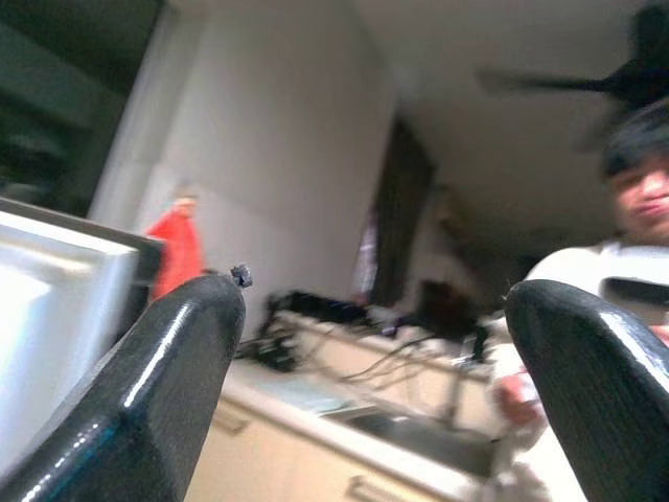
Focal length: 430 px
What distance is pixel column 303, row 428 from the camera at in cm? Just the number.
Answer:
105.4
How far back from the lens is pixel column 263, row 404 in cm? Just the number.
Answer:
112.6
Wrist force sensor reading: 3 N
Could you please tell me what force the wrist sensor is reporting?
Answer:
The wrist force sensor is reporting 3 N.
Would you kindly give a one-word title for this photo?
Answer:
Kitchen
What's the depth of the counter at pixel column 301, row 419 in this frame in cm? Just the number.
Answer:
108.5
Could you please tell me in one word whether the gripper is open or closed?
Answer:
Open
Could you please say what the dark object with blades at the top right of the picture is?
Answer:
It is a ceiling fan.
